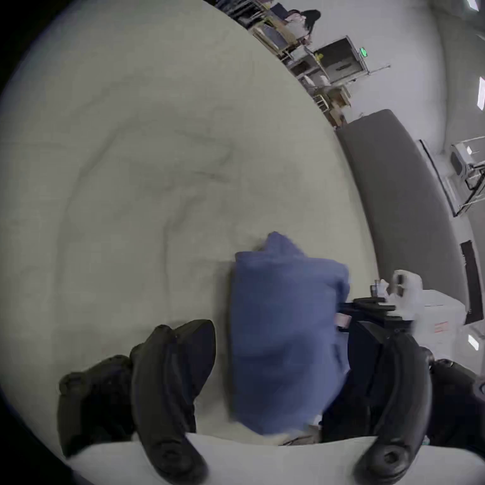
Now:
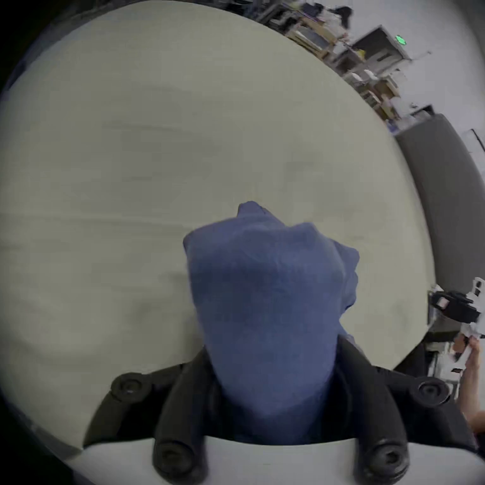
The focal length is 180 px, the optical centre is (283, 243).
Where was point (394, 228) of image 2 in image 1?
[315, 195]
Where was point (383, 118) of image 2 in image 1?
[330, 121]
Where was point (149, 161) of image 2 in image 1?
out of view
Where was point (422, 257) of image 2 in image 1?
[360, 245]
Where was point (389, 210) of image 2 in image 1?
[309, 173]
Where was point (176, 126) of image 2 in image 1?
out of view
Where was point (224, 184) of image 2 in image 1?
out of view
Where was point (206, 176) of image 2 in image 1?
out of view
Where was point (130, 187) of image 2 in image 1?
out of view
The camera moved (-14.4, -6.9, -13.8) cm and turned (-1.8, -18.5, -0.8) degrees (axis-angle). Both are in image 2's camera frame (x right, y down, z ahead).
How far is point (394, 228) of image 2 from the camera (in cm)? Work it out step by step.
Match in image 1: (315, 195)
Lens distortion: too large to triangulate
Estimated depth: about 46.8 cm
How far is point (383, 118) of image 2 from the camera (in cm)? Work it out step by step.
Match in image 1: (330, 121)
Lens distortion: too large to triangulate
Estimated depth: about 386.7 cm
